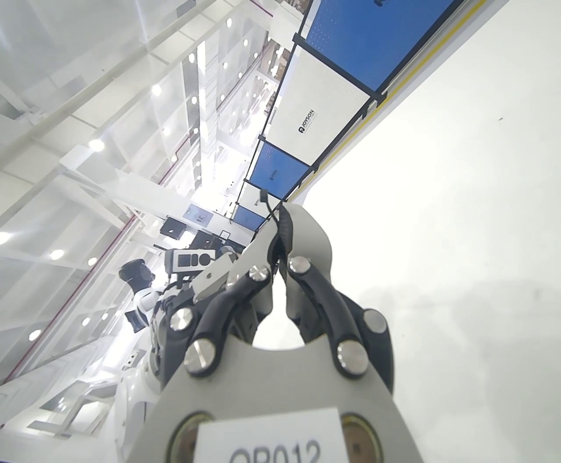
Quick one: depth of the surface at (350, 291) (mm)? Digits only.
292
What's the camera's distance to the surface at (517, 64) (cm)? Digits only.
21.1
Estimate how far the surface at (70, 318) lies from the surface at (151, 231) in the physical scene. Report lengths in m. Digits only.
3.675
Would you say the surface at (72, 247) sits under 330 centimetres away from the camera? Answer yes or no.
No.
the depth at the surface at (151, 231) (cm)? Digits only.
768.8
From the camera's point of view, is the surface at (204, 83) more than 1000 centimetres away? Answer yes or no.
No.
